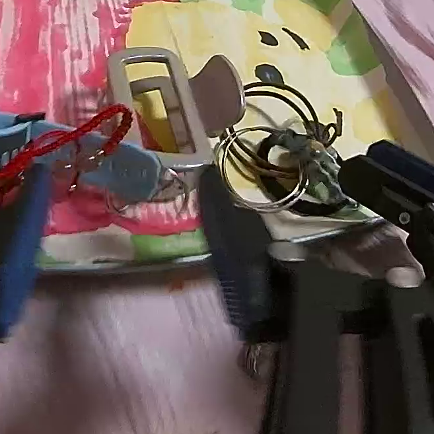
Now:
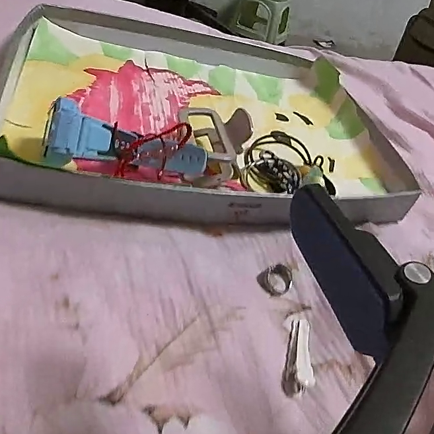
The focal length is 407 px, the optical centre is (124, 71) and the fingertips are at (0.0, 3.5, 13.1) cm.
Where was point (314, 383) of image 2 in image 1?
out of view
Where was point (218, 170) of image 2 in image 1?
[180, 185]
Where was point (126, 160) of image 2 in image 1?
[4, 189]
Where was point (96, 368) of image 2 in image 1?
out of view
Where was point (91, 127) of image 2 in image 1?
out of view
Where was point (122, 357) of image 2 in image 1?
out of view
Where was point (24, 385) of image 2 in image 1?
out of view
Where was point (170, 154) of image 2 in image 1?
[88, 167]
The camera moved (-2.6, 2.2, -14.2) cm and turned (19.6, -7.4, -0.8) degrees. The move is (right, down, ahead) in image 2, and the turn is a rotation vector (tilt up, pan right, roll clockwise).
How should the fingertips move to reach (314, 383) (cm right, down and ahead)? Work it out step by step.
In image 1: out of view, so can't triangulate
Depth by eye ≈ 14.3 cm
Right of the camera ≈ 9.6 cm
Down from the camera ≈ 15.8 cm
Offset = (right, down, depth) − fingertips = (9.6, 15.8, 14.3) − (0.0, 3.5, 13.1) = (9.6, 12.3, 1.2) cm
Would closing now pinch that exact spot? no
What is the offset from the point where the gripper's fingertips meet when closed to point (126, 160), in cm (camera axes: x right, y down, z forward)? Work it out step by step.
In image 1: (4, 189)
Lens distortion: large, but it mostly cancels out here
With the camera's turn undone = (4, 189) rotated by (-19.6, 7.4, 0.8) degrees = (41, 355)
Disparity in y = 355 − 160 = 195 px
Pixels from centre = 355 − 71 = 284 px
Depth = (focal length × move down − pixels from centre × move ahead) ÷ disparity = (407 × 2.2 − 284 × (-14.2)) ÷ 195 = (895.4 − (-4032.8)) ÷ 195 = 4928.2 ÷ 195 = 25.3 cm
Right of the camera = (x − centre x) × depth ÷ focal length = (126 − 124) × 25.3 ÷ 407 = 0.1 cm
Down from the camera = (y − centre y) × depth ÷ focal length = (160 − 71) × 25.3 ÷ 407 = 5.5 cm
Offset = (right, down, depth) − fingertips = (0.1, 5.5, 25.3) − (0.0, 3.5, 13.1) = (0.1, 2.0, 12.2) cm
Would closing now pinch that exact spot? no
